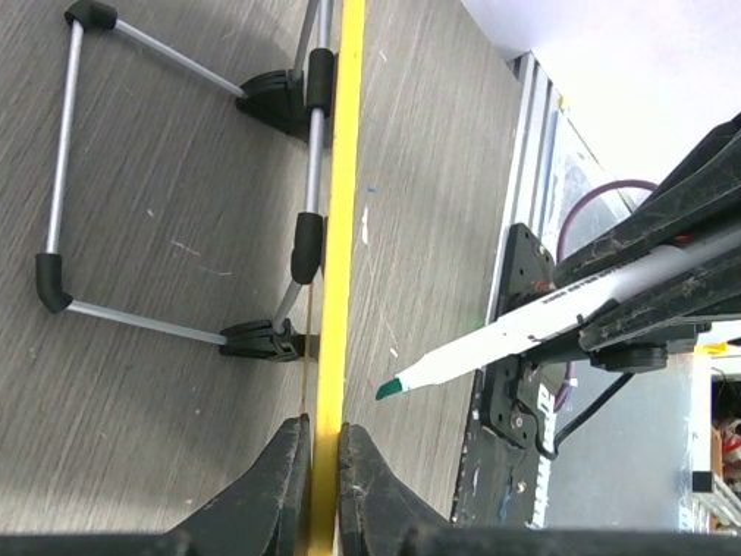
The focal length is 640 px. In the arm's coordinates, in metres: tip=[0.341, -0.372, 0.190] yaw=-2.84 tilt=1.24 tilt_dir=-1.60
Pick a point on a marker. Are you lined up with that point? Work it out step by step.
Marker: pixel (552, 314)
Going straight down, the gripper lands at: (52, 465)
Gap right in the image ≈ 0.037 m
Gap up in the image ≈ 0.027 m
Image right, in the arm's axes = (cos(yaw), sin(yaw)) = (cos(-2.84), sin(-2.84)) = (-0.955, -0.297)
Image up, in the arm's axes = (-sin(yaw), cos(yaw)) = (0.297, -0.955)
Move = gap right · image right + gap up · image up = 0.037 · (-0.955, -0.297) + 0.027 · (0.297, -0.955) = (-0.027, -0.037) m
Target = tip + move = (0.341, -0.372) + (-0.027, -0.037) = (0.314, -0.409) m
Length of the move = √((-0.027)² + (-0.037)²) = 0.046 m
Lined up (within 0.02 m)? 0.046 ≥ 0.02, so no
